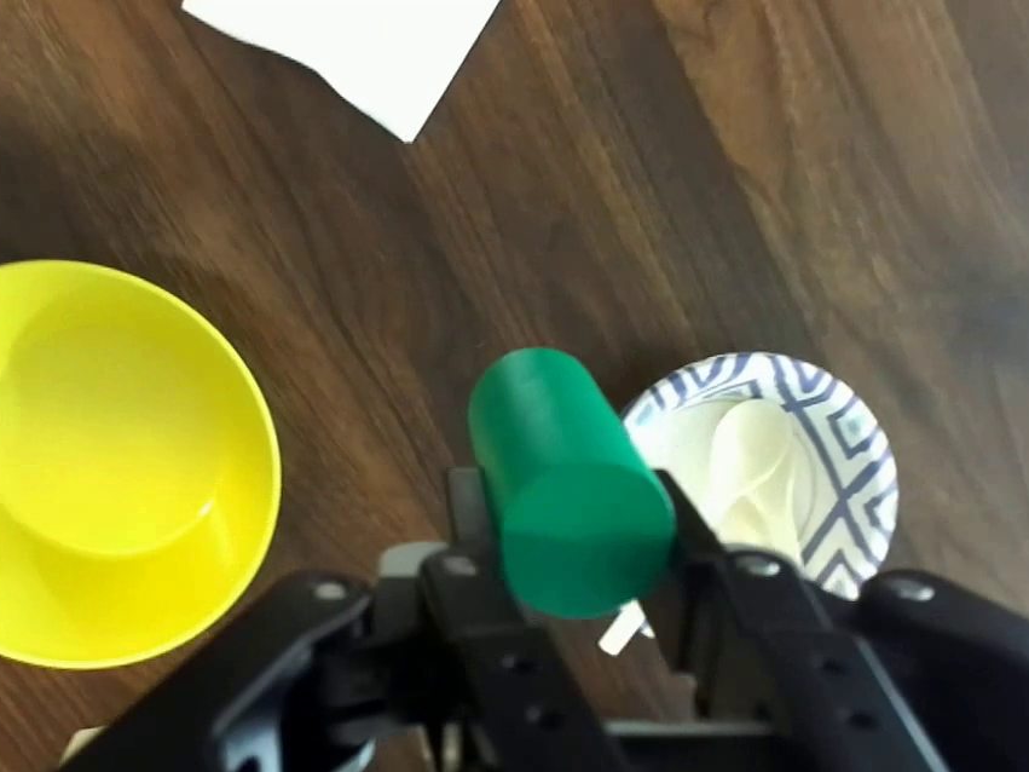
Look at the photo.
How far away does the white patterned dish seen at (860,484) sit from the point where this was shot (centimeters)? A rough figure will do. About 44 cm.
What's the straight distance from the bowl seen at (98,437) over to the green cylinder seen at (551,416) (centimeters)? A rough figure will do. About 32 cm.
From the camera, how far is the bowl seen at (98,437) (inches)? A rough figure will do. About 17 in.
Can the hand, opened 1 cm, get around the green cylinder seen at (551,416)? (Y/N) N.
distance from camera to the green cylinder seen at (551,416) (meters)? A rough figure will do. About 0.15 m.
